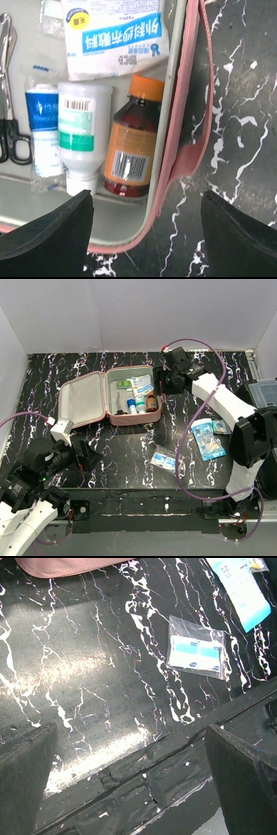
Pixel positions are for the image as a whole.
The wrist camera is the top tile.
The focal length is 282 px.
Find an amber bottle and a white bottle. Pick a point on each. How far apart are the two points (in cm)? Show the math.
Amber bottle: pixel (134, 139), depth: about 22.3 cm
White bottle: pixel (83, 133), depth: about 23.1 cm
Gap across the image: about 4.2 cm
Depth gap = 23.1 - 22.3 = 0.8 cm
Distance = sqrt(gap across the image^2 + depth gap^2) = sqrt(4.2^2 + 0.8^2) = 4.3 cm
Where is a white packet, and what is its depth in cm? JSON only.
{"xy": [116, 35], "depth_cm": 22.6}
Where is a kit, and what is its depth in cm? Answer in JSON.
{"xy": [188, 163], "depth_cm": 22.8}
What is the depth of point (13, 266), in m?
0.063
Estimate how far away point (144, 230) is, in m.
0.204
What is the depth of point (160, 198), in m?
0.203
